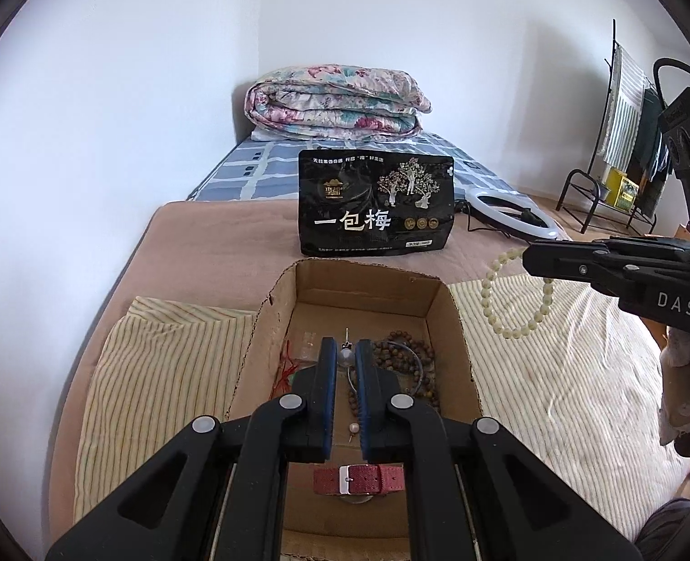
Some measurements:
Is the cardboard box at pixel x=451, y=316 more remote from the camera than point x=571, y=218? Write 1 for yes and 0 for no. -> 0
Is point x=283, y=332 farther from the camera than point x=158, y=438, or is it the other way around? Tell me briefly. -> Point x=283, y=332.
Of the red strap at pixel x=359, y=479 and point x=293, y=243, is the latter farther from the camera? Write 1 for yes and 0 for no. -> 1
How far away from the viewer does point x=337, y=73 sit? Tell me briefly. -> Around 83.9 centimetres.
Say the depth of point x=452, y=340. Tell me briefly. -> About 24.4 centimetres from the camera.
